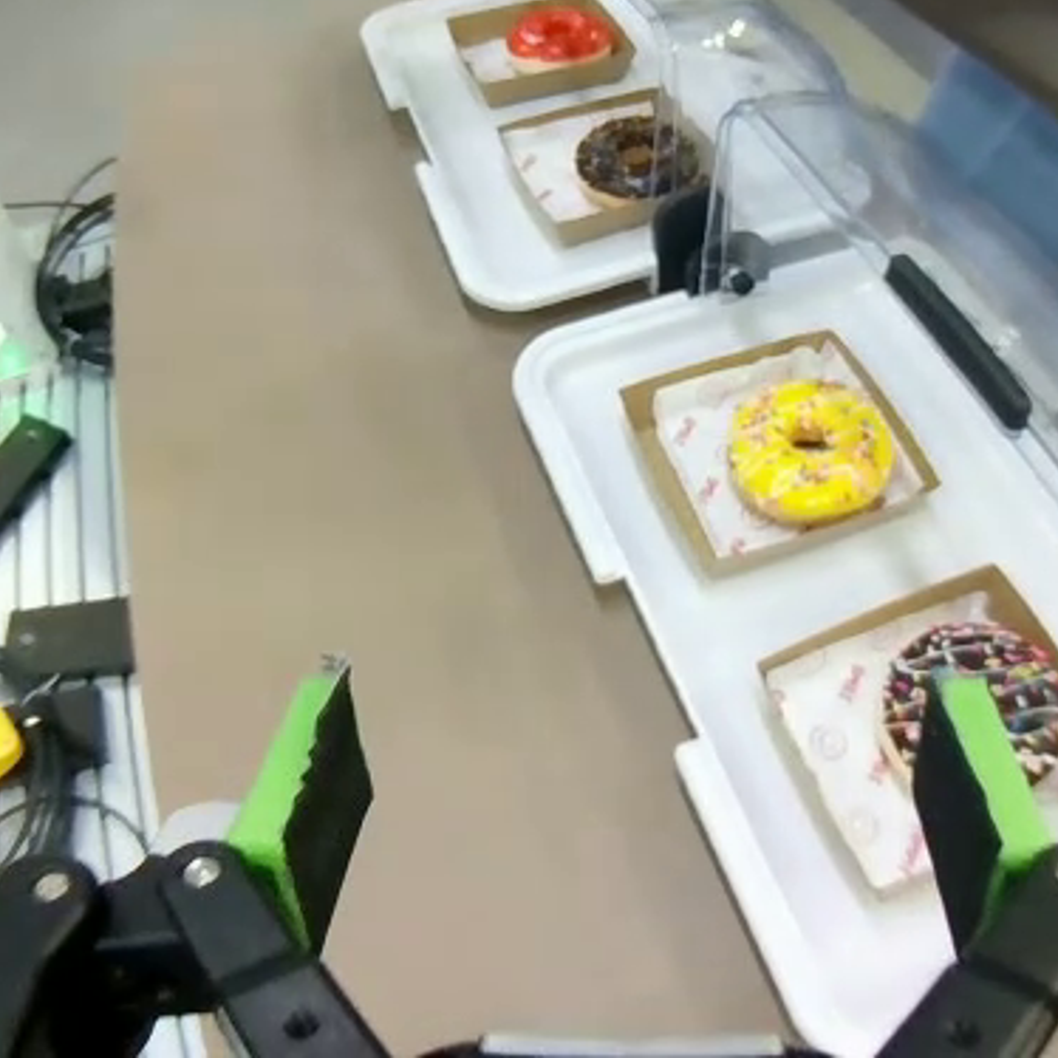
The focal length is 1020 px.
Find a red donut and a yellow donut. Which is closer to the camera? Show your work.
Red donut: pixel (558, 38), depth ≈ 85.0 cm
Yellow donut: pixel (810, 442), depth ≈ 56.0 cm
Compare the depths: 56.0 < 85.0
Answer: yellow donut
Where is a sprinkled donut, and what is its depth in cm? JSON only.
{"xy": [1022, 677], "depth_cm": 44.5}
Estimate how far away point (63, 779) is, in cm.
60.2
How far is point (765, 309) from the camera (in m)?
0.658
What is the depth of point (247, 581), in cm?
55.7
